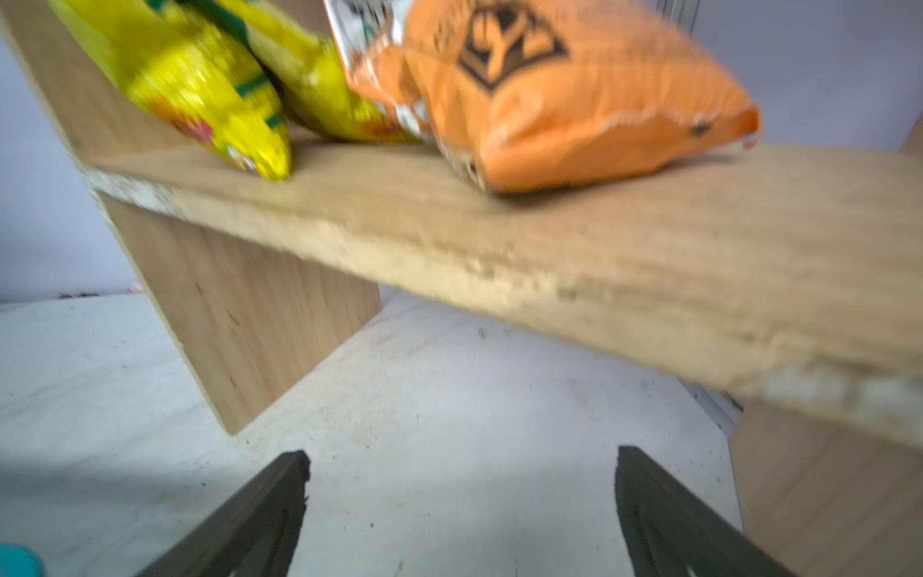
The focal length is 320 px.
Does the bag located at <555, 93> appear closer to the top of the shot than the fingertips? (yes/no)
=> yes
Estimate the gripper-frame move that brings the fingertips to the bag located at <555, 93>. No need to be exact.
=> right: 2 cm, up: 9 cm, forward: 2 cm
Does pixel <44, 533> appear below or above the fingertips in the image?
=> below
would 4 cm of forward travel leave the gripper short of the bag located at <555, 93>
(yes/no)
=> no
